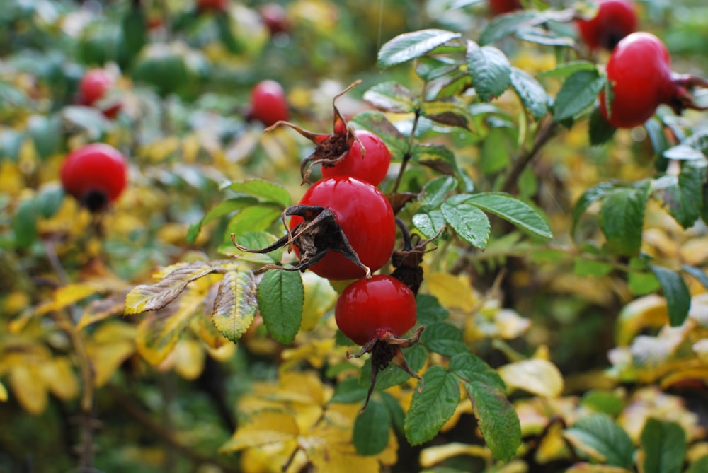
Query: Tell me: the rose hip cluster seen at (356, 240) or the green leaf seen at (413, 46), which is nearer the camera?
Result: rose hip cluster
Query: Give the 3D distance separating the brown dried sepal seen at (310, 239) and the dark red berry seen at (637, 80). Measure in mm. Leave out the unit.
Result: 105
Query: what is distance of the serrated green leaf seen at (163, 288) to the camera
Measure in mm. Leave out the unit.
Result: 203
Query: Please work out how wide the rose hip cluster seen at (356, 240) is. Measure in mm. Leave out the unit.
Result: 31
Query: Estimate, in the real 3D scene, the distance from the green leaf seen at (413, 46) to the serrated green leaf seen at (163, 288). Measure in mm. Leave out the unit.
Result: 88
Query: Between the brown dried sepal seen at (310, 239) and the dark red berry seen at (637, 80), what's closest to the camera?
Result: brown dried sepal
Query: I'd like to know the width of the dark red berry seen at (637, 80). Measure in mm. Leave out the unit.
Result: 26
